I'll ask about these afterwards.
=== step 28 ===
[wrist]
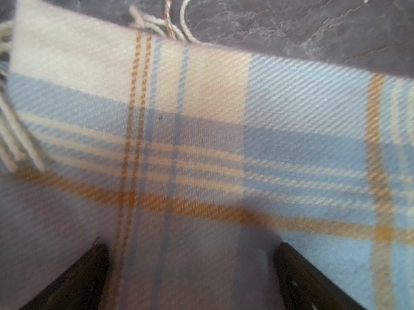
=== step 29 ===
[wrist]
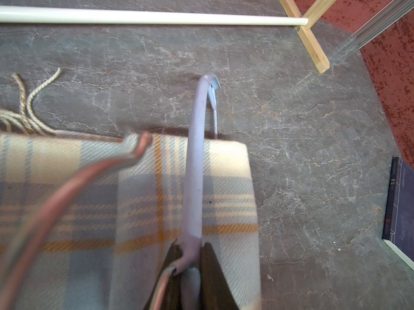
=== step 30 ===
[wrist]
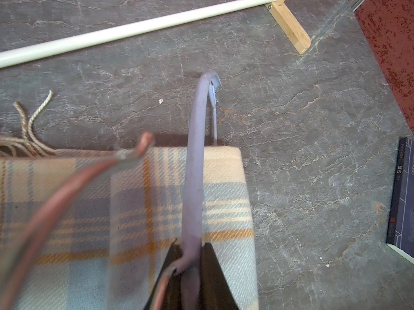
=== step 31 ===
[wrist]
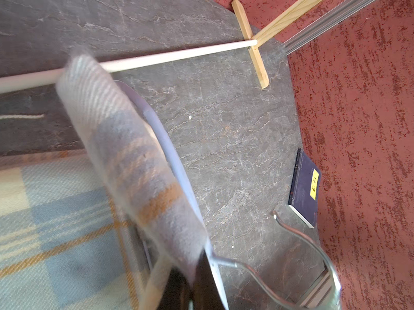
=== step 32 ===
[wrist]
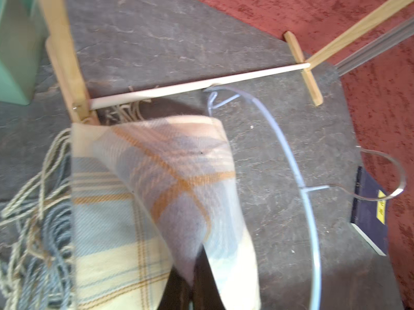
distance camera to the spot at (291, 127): 46.0 centimeters
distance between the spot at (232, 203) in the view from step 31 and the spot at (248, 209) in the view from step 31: 5.0 centimeters
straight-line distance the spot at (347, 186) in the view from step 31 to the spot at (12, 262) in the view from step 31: 73.8 centimeters
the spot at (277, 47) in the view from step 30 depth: 32.8 centimeters
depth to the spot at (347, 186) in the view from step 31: 58.4 centimeters
